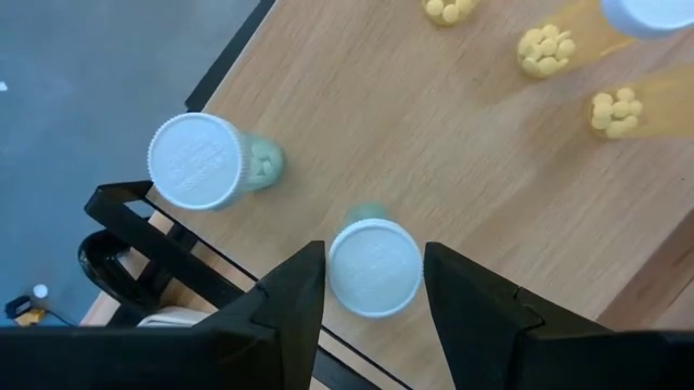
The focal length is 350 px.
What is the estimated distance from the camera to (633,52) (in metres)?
0.141

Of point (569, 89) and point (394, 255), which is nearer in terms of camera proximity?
point (394, 255)

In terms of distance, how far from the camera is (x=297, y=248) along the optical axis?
155 millimetres

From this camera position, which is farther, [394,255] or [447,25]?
[447,25]

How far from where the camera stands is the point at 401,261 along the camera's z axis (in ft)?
0.296

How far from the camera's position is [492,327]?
0.225 feet

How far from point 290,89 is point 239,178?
6.9cm

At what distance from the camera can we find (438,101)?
0.147m

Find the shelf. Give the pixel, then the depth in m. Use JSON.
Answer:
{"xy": [455, 163], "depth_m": 0.149}

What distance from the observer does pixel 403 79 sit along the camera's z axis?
14.6 cm

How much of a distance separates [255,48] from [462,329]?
0.432 feet

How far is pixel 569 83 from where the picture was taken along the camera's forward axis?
14.4cm

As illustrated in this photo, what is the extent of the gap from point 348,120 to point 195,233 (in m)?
0.084

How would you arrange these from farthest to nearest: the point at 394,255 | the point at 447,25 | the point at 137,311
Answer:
the point at 137,311
the point at 447,25
the point at 394,255

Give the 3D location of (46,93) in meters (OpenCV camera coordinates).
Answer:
(-0.849, -0.292, 0.973)

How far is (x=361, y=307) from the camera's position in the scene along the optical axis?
91mm

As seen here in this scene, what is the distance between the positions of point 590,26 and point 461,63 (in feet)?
0.153

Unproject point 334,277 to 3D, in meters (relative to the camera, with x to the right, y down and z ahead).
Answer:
(-0.004, 0.021, 0.091)
